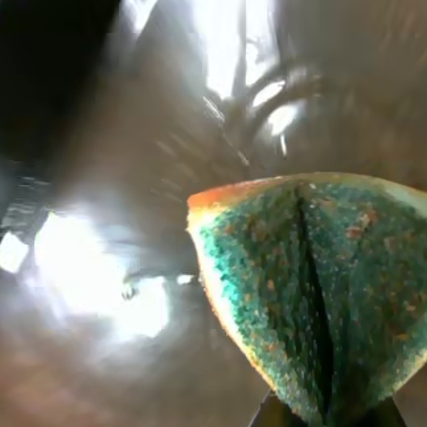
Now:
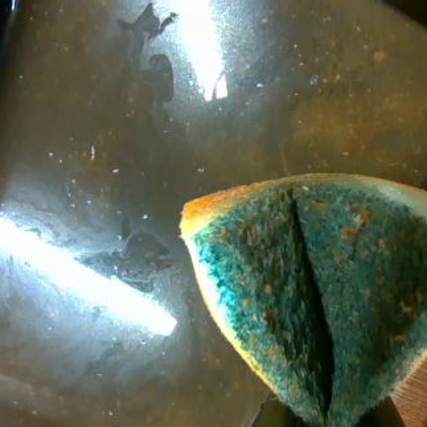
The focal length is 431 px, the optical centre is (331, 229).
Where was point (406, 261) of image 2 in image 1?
moved
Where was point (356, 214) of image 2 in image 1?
moved
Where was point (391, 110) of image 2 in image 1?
out of view
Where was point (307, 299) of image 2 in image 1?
on the gripper
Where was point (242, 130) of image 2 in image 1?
out of view
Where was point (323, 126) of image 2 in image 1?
out of view
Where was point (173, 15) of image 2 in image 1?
out of view
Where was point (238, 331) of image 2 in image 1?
on the gripper
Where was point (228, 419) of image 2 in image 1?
out of view
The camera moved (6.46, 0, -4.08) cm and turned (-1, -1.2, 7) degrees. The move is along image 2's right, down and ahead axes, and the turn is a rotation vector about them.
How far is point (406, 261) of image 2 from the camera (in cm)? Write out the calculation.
In image 1: it moved, so can't triangulate
Estimated depth ≈ 7.2 cm
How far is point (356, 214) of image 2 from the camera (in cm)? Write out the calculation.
In image 1: it moved, so can't triangulate
Estimated depth ≈ 7.5 cm
